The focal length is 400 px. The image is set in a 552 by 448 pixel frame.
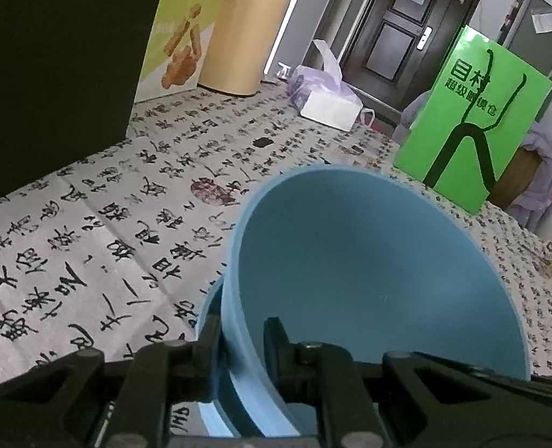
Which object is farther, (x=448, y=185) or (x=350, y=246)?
(x=448, y=185)

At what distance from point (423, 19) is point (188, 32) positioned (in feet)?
16.04

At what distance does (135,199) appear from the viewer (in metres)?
0.35

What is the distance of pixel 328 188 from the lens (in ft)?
0.66

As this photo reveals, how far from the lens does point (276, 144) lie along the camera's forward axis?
561mm

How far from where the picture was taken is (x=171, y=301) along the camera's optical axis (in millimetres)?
278

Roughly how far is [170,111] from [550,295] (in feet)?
2.21

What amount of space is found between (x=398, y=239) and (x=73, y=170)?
0.30 m

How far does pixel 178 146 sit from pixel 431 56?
196.09 inches

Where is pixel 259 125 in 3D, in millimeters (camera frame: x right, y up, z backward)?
(-24, 148, -596)

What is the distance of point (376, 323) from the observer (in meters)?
0.22

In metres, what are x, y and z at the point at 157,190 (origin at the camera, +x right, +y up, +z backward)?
(-0.113, 0.032, -0.373)

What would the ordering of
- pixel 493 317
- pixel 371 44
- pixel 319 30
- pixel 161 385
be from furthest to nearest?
pixel 371 44 > pixel 319 30 > pixel 493 317 > pixel 161 385

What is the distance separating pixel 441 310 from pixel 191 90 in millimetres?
529

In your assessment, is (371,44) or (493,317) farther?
(371,44)

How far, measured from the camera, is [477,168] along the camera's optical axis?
645 millimetres

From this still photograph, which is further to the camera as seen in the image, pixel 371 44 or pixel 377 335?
pixel 371 44

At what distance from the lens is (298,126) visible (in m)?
0.66

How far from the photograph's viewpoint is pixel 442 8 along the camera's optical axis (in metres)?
4.19

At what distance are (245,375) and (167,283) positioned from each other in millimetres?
189

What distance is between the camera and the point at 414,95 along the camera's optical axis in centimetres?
477.9

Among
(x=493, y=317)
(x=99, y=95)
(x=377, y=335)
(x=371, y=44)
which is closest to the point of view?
(x=493, y=317)

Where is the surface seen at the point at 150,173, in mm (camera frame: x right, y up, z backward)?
(-125, 51, -390)
